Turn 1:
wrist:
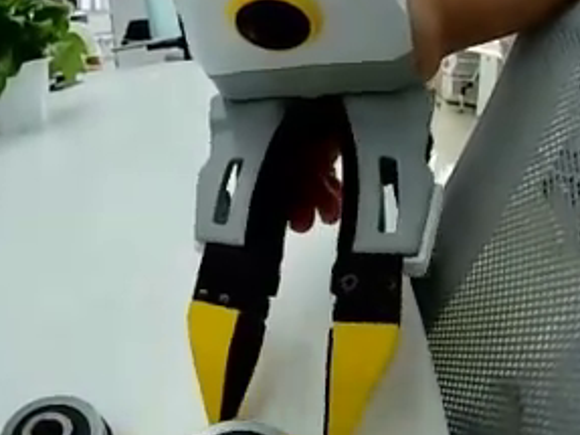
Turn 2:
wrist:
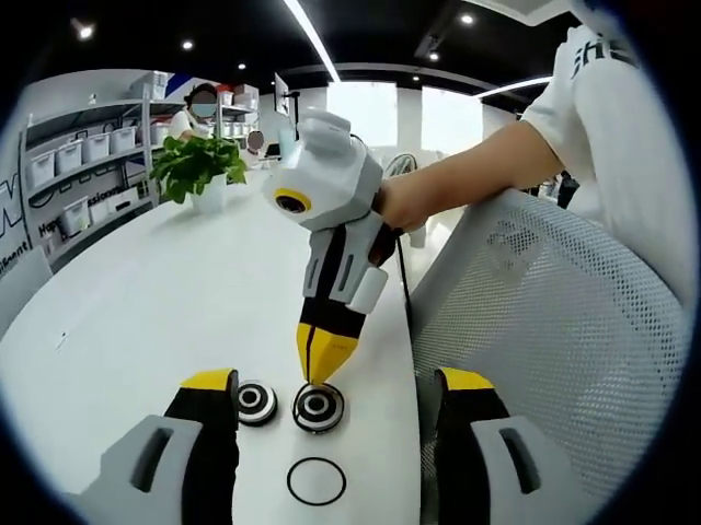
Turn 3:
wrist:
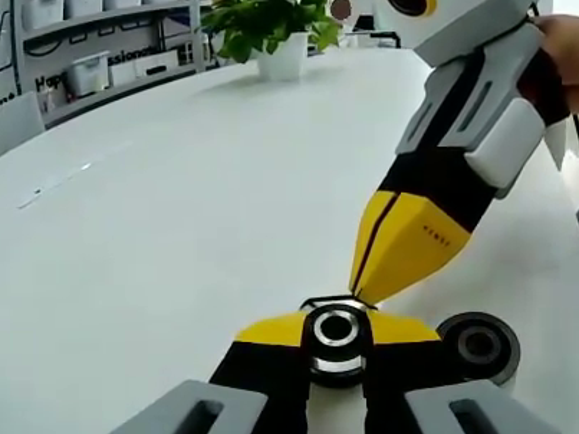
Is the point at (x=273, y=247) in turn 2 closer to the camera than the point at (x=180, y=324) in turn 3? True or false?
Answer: False.
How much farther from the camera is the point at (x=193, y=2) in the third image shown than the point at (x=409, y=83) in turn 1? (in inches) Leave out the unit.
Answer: 68.8
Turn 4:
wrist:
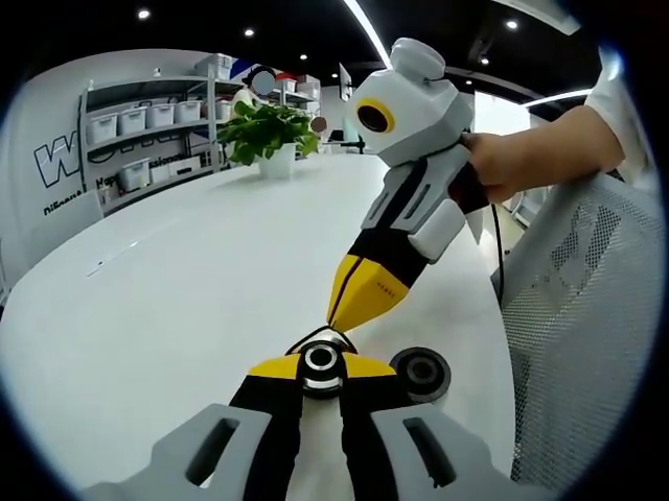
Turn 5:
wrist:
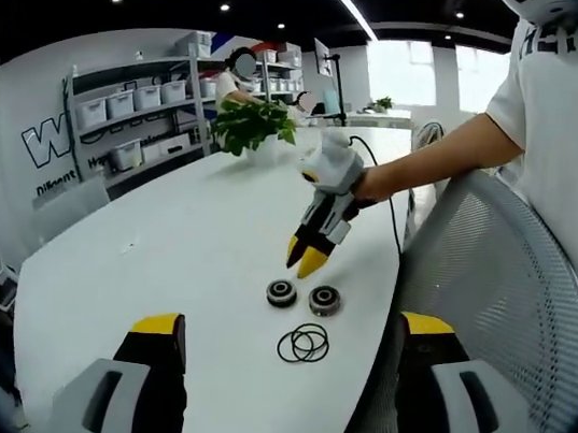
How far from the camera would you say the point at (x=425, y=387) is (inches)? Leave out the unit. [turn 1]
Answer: 6.6
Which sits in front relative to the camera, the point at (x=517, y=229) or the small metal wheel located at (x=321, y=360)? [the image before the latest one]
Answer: small metal wheel located at (x=321, y=360)
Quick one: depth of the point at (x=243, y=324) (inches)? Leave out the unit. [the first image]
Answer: 5.9
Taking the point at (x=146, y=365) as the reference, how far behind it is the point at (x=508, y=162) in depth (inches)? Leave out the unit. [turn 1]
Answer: 1.5
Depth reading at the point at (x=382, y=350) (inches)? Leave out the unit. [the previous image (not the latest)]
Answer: 5.9
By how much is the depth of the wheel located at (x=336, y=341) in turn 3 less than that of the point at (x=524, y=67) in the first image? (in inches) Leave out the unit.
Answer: 3.8
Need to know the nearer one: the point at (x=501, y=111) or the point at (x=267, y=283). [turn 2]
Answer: point at (x=267, y=283)
